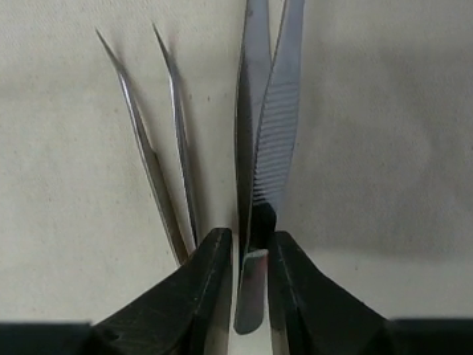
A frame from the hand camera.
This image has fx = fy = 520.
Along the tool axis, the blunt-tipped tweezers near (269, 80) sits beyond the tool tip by 2 centimetres.
